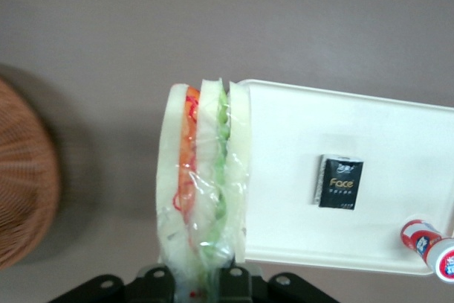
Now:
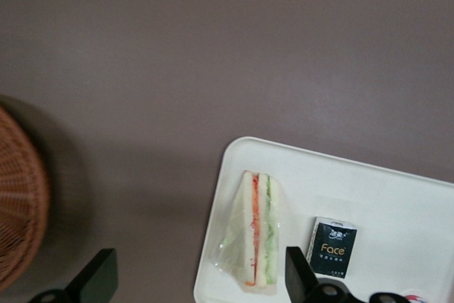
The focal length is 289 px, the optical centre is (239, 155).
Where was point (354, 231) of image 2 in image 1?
[361, 163]
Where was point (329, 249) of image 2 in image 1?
[338, 182]
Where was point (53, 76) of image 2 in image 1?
[36, 35]
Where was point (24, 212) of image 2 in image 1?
[32, 180]
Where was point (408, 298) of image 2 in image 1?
[413, 222]
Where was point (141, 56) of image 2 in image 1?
[129, 5]
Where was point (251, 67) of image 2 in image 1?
[245, 6]
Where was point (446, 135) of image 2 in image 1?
[446, 59]
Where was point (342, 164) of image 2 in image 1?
[345, 100]
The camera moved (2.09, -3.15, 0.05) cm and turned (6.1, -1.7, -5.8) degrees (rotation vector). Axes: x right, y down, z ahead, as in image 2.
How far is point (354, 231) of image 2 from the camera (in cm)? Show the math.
Same point in image 1: (361, 163)
Lens distortion: small
With the camera's turn undone = (361, 163) rotated by (-6.1, 1.7, 5.8) degrees = (370, 207)
Disparity in y = 207 - 231 = -24 px
Pixels from centre = 207 - 155 = 52 px
Depth = (focal length · move down - pixels from centre · move ahead) / disparity = (289 · (-3.15) - 52 · 0.05) / (-24) = (-910.35 - 2.6) / (-24) = -912.95 / (-24) = 38.0 cm
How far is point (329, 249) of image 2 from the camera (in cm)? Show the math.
Same point in image 1: (338, 182)
Lens distortion: small
With the camera's turn undone = (338, 182) rotated by (-6.1, 1.7, 5.8) degrees = (345, 225)
Disparity in y = 225 - 249 = -24 px
Pixels from centre = 225 - 155 = 70 px
Depth = (focal length · move down - pixels from centre · move ahead) / disparity = (289 · (-3.15) - 70 · 0.05) / (-24) = (-910.35 - 3.5) / (-24) = -913.85 / (-24) = 38.1 cm
